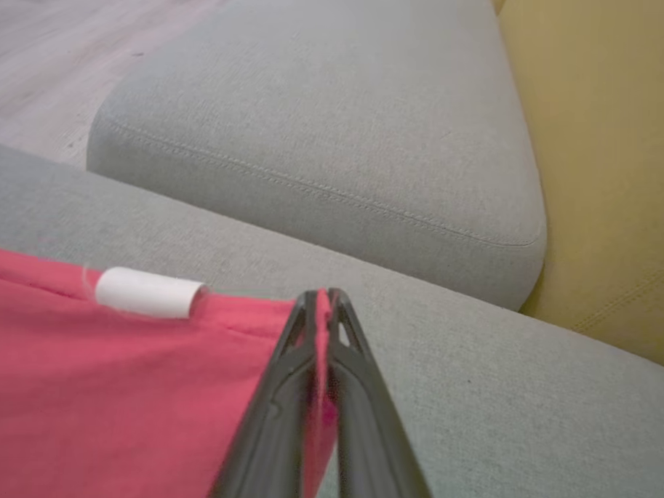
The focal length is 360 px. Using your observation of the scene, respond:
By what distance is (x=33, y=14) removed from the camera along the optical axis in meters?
1.176

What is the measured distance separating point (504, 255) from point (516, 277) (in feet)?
0.111

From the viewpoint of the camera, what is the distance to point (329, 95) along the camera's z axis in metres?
0.437

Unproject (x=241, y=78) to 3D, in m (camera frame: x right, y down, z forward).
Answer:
(-0.107, -0.200, 0.429)

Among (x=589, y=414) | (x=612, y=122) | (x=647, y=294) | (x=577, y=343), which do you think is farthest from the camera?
(x=612, y=122)

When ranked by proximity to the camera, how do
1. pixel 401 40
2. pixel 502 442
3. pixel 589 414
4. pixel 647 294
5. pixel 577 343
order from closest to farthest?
pixel 502 442 → pixel 589 414 → pixel 577 343 → pixel 647 294 → pixel 401 40

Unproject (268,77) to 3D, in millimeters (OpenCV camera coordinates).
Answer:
(-76, -205, 440)

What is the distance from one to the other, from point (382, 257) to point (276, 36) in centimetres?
35.4

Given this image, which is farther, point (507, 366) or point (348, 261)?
point (348, 261)

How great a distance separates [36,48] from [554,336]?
57.84 inches

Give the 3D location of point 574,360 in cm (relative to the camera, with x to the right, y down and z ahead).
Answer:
(18.0, 8.3, 26.5)

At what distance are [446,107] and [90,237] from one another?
0.439 m

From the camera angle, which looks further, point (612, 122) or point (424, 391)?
point (612, 122)

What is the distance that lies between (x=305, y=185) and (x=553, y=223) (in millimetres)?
309

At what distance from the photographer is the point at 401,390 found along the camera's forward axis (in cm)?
20.3

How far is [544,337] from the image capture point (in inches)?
10.94

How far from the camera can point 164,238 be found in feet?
0.806

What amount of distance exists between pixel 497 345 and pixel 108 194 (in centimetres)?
30.9

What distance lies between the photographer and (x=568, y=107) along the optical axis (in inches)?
20.50

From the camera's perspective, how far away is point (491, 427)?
7.97 inches

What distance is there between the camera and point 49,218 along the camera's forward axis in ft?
0.769

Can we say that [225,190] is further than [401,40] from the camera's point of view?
No

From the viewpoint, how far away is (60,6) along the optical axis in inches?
48.99
